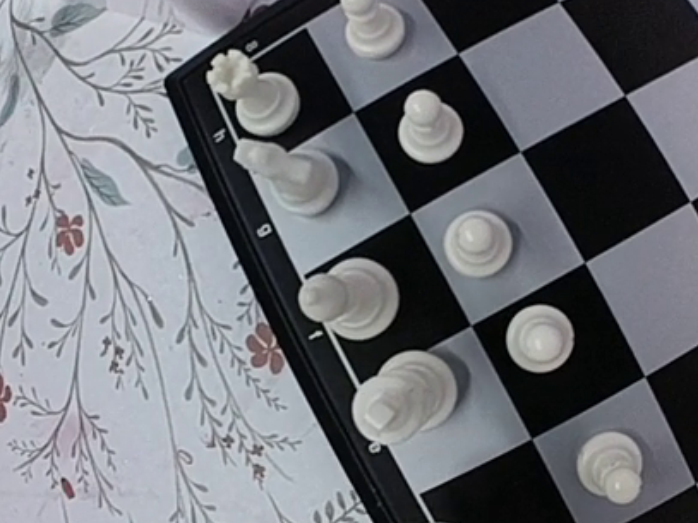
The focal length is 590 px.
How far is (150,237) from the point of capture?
0.184 m

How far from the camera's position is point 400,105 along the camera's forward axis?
14.7 centimetres

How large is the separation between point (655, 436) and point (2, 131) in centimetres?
25.3

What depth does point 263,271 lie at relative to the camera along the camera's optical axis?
0.503 ft

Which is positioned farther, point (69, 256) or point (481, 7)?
point (69, 256)

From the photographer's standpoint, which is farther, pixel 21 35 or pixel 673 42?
pixel 21 35

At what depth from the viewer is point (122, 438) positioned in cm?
18.1

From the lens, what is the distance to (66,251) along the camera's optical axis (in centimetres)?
19.4

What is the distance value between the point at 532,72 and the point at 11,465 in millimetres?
228

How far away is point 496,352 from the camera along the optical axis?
135 mm

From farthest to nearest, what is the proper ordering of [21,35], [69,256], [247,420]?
[21,35], [69,256], [247,420]

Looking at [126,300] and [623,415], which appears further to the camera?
[126,300]

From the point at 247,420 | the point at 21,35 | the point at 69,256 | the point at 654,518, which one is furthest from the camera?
the point at 21,35

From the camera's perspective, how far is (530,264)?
0.442ft

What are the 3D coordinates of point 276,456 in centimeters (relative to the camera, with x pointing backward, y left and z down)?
(-16.6, 2.2, 5.7)

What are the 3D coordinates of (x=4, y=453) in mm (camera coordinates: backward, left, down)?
(-197, 139, 74)

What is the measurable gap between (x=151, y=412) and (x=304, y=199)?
0.296ft

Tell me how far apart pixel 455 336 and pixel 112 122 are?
0.140 m

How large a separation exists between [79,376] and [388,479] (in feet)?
0.380

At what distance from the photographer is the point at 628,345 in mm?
127

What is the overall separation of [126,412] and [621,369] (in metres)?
0.152

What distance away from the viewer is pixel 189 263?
17.9 cm

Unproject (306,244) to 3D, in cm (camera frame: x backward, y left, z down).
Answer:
(-15.0, 1.1, -0.4)
